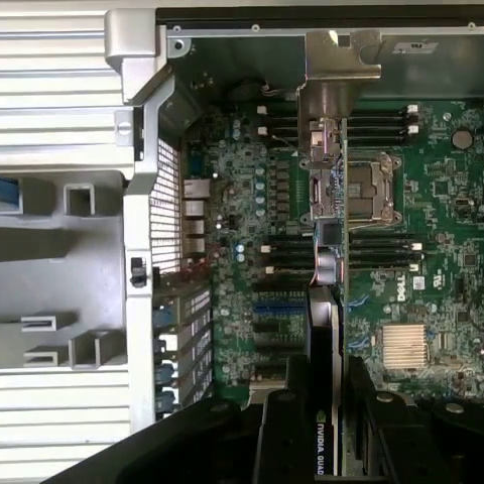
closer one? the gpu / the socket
the gpu
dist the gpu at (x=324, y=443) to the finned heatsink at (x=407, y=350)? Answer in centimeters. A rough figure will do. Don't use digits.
twenty-seven centimetres
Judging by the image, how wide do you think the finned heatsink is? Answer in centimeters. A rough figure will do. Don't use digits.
five centimetres
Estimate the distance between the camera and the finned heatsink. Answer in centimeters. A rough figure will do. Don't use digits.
forty centimetres
